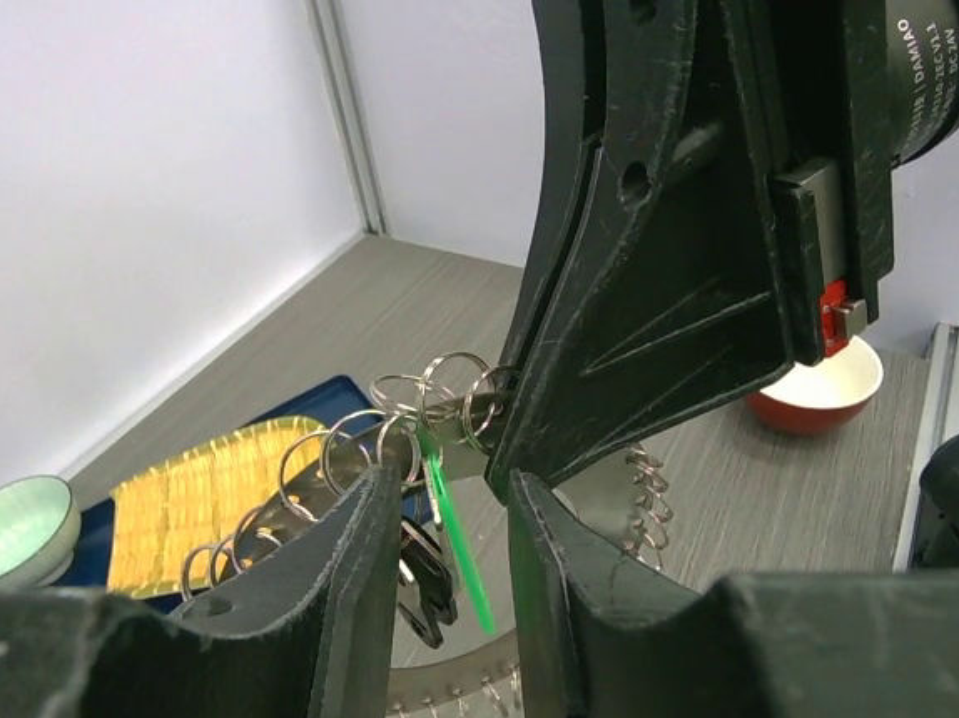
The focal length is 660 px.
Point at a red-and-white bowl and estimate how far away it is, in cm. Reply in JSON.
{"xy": [817, 399], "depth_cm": 58.3}
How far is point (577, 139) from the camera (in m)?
0.151
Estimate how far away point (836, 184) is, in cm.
13.6
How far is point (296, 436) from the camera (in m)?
0.622
